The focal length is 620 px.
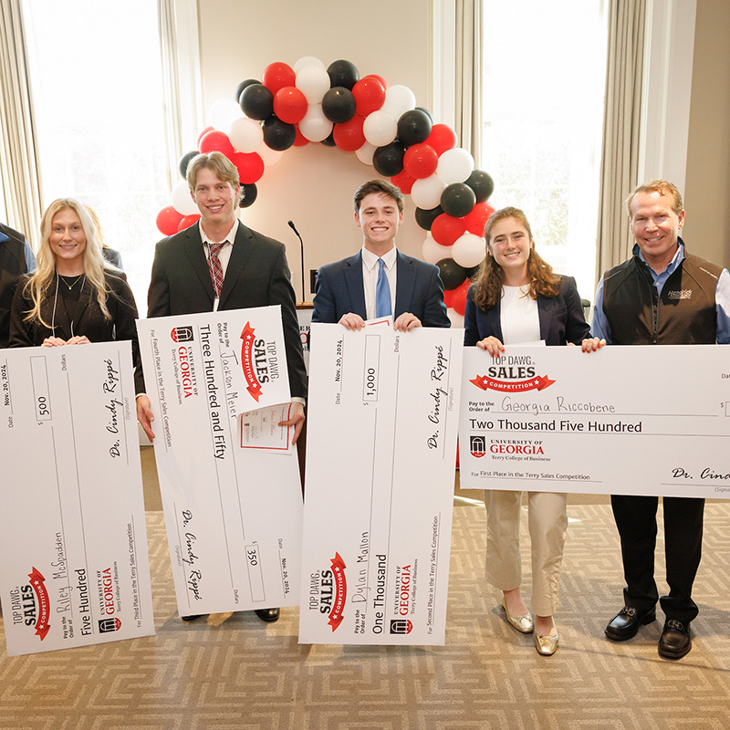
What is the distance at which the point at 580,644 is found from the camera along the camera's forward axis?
227 centimetres

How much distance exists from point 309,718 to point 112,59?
15.3ft

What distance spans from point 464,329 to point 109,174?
3799 millimetres

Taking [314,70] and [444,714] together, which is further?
[314,70]

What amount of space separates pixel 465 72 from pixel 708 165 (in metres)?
1.92

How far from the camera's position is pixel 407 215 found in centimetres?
441

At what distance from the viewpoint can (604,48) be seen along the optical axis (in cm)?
445

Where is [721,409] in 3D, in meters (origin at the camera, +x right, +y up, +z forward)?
(1.20, -0.15, 2.07)

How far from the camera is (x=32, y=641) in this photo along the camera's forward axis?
2232 millimetres

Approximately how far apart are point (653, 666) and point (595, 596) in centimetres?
47

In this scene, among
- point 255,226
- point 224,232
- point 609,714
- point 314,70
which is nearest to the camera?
point 609,714

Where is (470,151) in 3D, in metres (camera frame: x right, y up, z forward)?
(0.77, 1.56, 4.49)

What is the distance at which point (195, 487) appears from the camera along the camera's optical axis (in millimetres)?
2242

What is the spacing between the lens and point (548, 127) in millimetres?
4777

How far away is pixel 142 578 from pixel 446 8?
161 inches

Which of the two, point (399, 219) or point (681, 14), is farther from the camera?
point (681, 14)

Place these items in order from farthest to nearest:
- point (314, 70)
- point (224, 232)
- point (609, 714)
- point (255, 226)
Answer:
point (255, 226), point (314, 70), point (224, 232), point (609, 714)

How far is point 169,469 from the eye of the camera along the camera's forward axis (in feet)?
7.30

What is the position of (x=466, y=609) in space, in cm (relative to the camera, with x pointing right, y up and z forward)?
(42, -101, 254)

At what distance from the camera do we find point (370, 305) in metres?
2.29

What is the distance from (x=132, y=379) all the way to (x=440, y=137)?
2.60 m

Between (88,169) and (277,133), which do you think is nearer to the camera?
(277,133)

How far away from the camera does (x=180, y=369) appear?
7.15 ft
